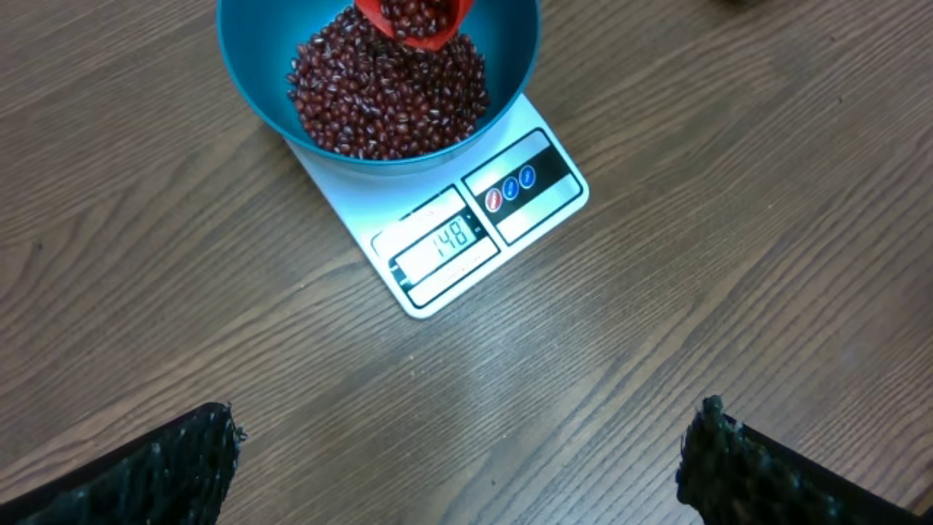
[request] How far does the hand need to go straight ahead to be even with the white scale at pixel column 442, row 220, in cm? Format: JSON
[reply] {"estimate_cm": 22.3}
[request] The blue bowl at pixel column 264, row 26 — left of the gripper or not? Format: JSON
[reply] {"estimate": true}
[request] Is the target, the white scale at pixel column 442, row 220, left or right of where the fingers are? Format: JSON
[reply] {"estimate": "left"}
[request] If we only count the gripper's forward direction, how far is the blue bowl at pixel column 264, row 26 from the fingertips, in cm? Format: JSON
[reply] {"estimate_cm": 23.2}
